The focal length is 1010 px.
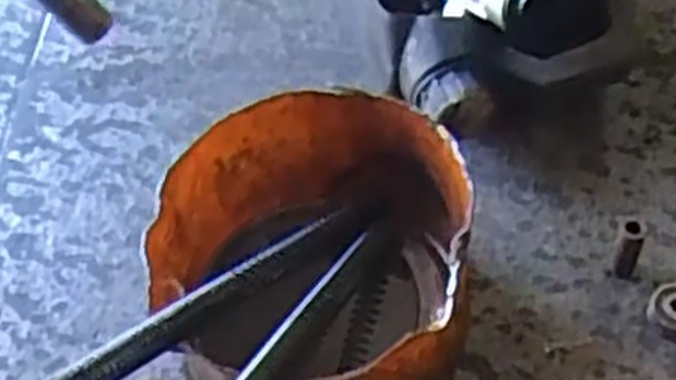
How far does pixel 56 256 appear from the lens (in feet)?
2.215

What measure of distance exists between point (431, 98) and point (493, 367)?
172 millimetres

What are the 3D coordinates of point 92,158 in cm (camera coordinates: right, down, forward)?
(-17.7, -2.3, 72.4)

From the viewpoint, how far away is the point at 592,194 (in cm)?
67.5

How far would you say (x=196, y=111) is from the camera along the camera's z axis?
0.743 m

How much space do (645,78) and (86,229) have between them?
1.350 ft

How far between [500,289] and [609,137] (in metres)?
0.149

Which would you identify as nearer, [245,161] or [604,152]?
[245,161]

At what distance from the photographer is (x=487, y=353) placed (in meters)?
0.609

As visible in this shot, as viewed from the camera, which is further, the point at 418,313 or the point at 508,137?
the point at 508,137

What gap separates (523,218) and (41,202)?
33.2cm

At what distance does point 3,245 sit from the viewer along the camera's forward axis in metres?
0.684

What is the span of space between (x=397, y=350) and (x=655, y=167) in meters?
0.274

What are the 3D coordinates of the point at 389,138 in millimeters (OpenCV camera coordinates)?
(32, -31, 621)

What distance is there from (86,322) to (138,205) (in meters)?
0.095

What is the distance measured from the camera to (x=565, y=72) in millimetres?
662

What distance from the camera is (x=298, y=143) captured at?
632mm

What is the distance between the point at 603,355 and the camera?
1.987 ft

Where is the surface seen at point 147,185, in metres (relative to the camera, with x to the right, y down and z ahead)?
(-0.134, -0.003, 0.707)

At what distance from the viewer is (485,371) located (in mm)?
603

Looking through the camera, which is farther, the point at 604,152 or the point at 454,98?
the point at 604,152
